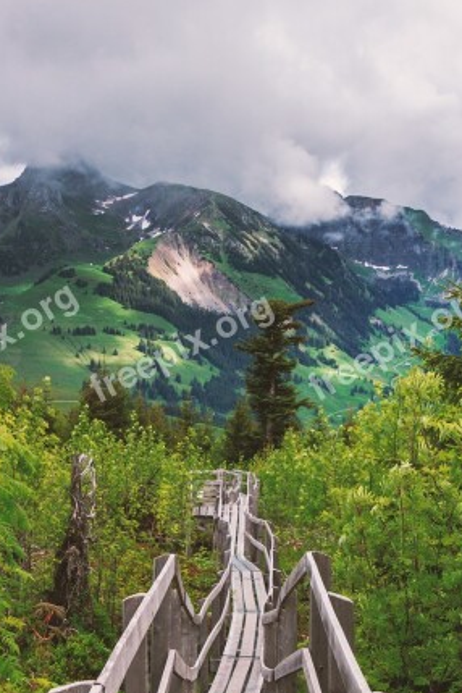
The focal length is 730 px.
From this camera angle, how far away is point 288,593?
6517mm

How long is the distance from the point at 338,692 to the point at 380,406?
14.8 feet

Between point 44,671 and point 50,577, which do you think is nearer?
point 44,671

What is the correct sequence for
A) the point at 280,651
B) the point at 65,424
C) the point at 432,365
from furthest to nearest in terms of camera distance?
the point at 65,424 → the point at 432,365 → the point at 280,651

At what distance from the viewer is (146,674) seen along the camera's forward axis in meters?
3.90

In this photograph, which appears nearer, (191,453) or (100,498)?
(100,498)

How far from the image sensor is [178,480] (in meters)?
20.7

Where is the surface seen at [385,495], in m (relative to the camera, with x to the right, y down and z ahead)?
(1.52, 1.47, 7.08)

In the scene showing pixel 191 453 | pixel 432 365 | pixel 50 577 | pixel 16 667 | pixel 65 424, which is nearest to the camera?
pixel 16 667

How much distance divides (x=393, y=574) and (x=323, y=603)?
344 cm

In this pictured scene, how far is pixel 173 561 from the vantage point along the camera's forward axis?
5115 millimetres

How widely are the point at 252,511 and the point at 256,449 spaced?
26.2 meters

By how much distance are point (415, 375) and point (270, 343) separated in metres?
41.3

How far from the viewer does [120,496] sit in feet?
61.5

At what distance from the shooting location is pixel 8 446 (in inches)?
223

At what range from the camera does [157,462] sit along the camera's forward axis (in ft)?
71.8

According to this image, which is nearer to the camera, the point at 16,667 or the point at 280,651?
the point at 16,667

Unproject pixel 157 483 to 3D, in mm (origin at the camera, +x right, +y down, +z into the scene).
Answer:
(-2215, 4146, 21608)

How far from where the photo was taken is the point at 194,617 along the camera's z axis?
705 cm

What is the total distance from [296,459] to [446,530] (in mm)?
15043

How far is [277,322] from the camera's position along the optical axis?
47.6m

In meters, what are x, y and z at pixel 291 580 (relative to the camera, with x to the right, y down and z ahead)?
(0.51, 1.98, 6.00)

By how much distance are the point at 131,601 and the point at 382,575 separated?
4.16 m
